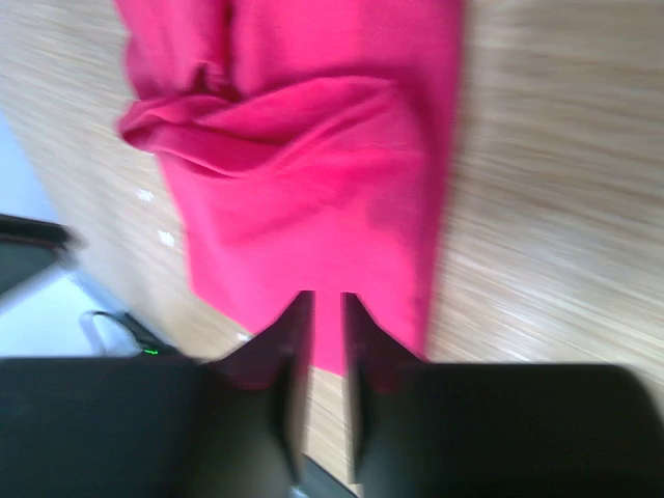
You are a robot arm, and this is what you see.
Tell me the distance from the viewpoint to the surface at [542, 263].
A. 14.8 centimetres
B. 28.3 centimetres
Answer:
A
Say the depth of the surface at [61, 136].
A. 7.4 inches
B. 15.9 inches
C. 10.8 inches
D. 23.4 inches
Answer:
B
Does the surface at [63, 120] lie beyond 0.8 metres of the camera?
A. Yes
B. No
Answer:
B
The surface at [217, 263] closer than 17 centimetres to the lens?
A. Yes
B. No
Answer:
B
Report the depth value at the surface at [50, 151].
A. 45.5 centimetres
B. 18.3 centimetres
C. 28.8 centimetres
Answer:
A
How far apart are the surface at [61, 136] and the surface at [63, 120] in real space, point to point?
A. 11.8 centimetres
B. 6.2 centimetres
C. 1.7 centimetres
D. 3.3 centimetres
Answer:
D
